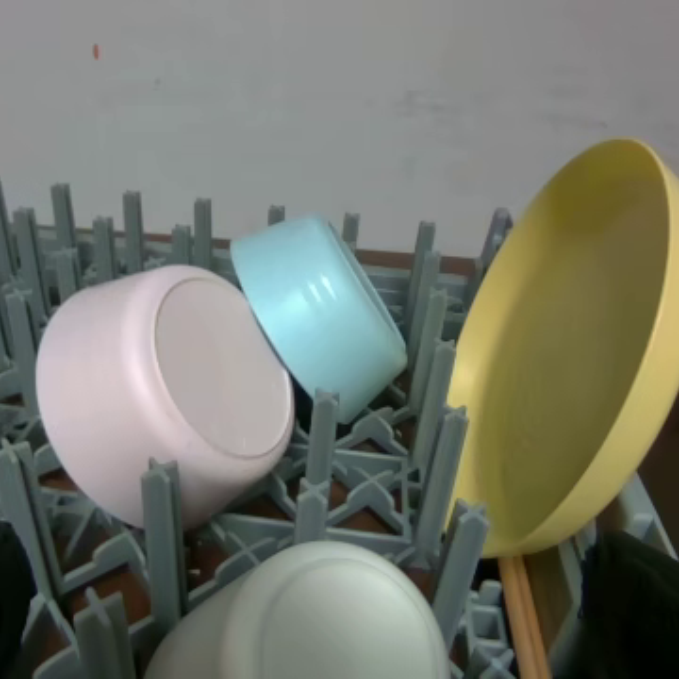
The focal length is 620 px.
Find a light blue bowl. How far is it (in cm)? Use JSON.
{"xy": [325, 319], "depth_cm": 28.3}
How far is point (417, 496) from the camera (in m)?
0.313
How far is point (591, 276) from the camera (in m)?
0.272
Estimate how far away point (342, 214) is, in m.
0.600
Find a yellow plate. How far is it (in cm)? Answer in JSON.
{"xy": [585, 312], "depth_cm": 26.5}
